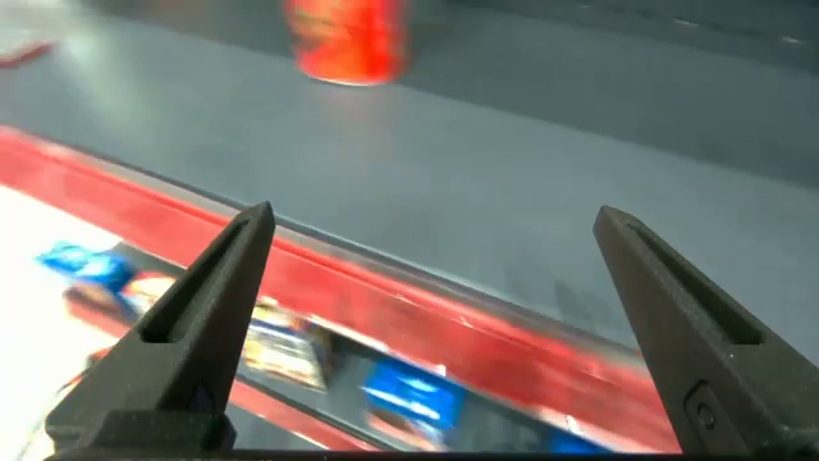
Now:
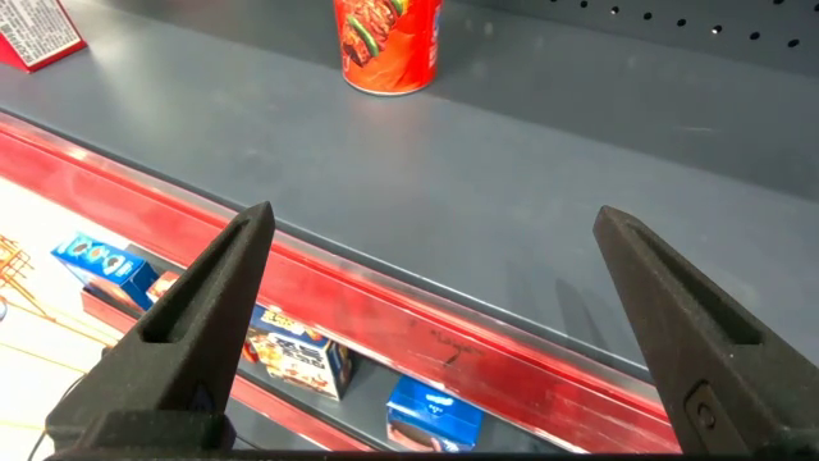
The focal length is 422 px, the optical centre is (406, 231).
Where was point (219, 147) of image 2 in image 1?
[193, 140]
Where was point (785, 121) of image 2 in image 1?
[739, 104]
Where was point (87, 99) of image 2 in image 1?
[59, 95]
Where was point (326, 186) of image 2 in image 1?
[299, 175]
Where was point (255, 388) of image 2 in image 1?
[238, 384]
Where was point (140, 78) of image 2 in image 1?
[112, 75]
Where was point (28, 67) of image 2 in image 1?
out of view
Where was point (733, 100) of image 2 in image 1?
[692, 86]
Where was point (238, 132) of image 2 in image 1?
[212, 125]
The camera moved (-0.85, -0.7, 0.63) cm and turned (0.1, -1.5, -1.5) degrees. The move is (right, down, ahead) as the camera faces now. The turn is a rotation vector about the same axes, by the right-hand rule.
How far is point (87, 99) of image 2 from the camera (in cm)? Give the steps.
In image 1: (59, 95)
Lens distortion: small
Without the rotation = (59, 95) rotated by (-0.1, 1.5, 1.5) degrees = (81, 90)
Disparity in y = 90 - 99 = -9 px, too small to triangulate
Depth by eye ~ 24.8 cm
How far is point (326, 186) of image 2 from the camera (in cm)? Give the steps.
In image 1: (299, 175)
Lens distortion: small
Without the rotation = (299, 175) rotated by (-0.1, 1.5, 1.5) degrees = (312, 173)
Disparity in x = 312 - 326 = -14 px
Pixels from centre = 312 - 406 = -94 px
Depth = (focal length * move right - pixels from centre * move ahead) / disparity = (422 * (-0.85) - (-94) * 0.63) / (-14) = (-358.7 - (-59.22)) / (-14) = -299.48 / (-14) = 21.4 cm
